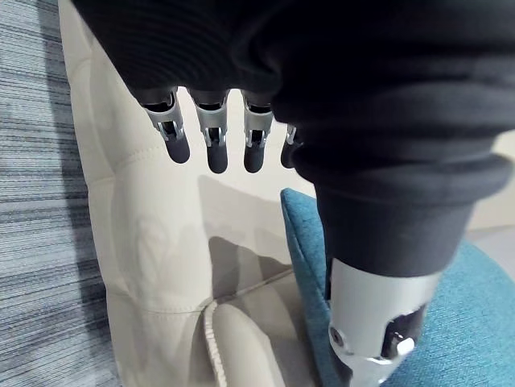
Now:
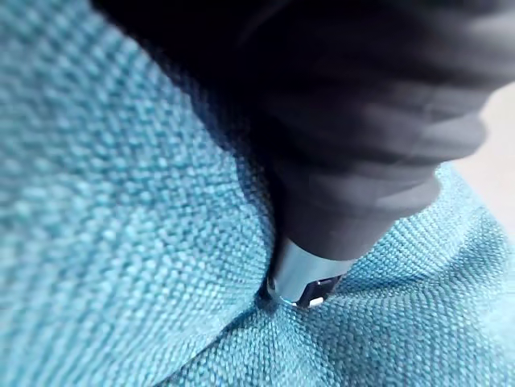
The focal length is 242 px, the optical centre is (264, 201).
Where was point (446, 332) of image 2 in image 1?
out of view
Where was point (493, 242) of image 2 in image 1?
out of view
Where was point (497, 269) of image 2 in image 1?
out of view
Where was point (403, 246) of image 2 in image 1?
out of view
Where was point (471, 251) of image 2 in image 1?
out of view
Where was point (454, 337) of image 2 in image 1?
out of view
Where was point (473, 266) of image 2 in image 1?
out of view
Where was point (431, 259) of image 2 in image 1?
out of view
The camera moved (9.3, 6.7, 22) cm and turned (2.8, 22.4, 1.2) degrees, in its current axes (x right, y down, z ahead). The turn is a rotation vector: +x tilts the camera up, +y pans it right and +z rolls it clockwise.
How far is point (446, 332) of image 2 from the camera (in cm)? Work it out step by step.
In image 1: out of view, so can't triangulate
Depth ~ 7.3 cm
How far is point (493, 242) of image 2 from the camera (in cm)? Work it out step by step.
In image 1: out of view, so can't triangulate
Depth ~ 9.2 cm
